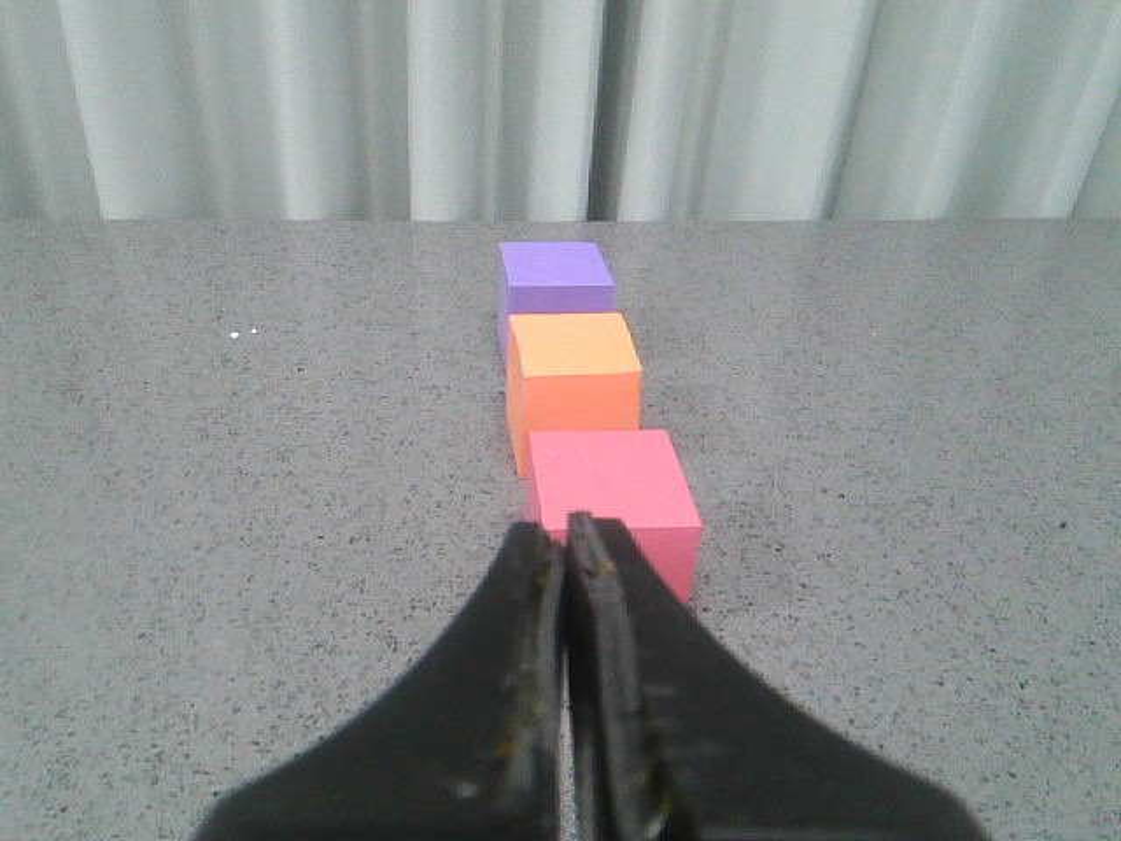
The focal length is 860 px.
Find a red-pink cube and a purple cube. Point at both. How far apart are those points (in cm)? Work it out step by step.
Red-pink cube: pixel (624, 477), depth ~ 33.9 cm
Purple cube: pixel (547, 275), depth ~ 49.1 cm
Difference across the image ~ 10.4 cm
Depth difference = 49.1 - 33.9 = 15.2 cm
Straight-line distance = sqrt(difference across the image**2 + depth difference**2) = sqrt(10.4**2 + 15.2**2) = 18.4 cm
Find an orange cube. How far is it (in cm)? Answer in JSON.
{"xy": [573, 368], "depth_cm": 40.4}
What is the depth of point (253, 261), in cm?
61.2
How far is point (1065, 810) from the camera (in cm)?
29.9
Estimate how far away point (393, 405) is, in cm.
47.6
